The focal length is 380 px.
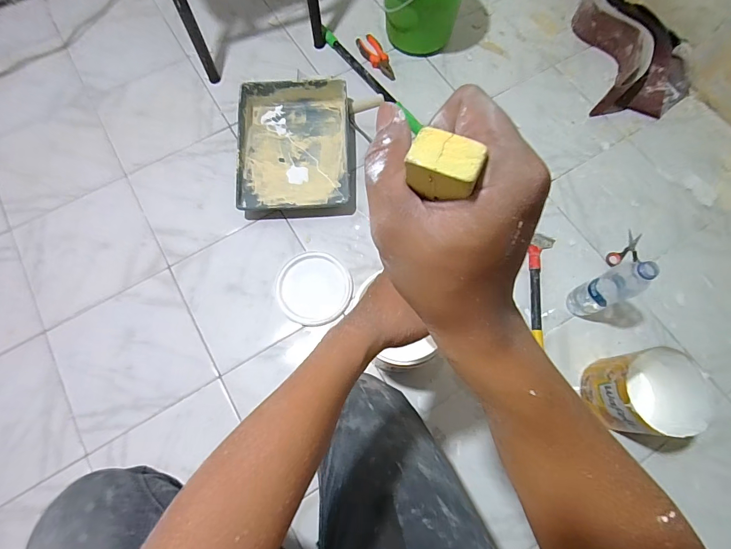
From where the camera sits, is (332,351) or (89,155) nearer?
(332,351)

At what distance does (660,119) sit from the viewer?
1108mm

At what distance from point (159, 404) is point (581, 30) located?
159.7 centimetres

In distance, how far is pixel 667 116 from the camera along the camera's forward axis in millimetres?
1107

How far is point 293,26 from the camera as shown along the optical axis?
123.7 centimetres

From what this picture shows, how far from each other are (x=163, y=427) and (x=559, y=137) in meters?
1.244

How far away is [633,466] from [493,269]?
17.5 centimetres

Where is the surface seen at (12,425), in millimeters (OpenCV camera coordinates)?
(-757, 324, 818)

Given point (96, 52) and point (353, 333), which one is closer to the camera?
point (353, 333)

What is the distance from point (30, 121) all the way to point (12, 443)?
88.8 cm

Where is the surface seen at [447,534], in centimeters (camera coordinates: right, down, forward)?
(10.3, 32.8, 48.1)

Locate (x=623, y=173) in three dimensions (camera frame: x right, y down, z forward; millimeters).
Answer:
(690, -271, 1019)

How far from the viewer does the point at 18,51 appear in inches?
48.16

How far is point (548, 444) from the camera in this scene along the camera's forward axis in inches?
8.42

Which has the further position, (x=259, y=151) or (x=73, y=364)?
(x=259, y=151)

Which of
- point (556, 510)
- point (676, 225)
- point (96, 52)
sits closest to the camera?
point (556, 510)

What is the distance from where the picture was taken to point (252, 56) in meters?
1.182

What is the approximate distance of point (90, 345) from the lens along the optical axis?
2.852ft

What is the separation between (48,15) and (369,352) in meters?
1.707

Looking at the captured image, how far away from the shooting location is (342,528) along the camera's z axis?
506mm

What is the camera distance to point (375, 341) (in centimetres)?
35.1

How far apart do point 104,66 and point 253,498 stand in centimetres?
144.2

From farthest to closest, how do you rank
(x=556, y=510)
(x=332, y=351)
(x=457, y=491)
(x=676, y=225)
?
1. (x=676, y=225)
2. (x=457, y=491)
3. (x=332, y=351)
4. (x=556, y=510)
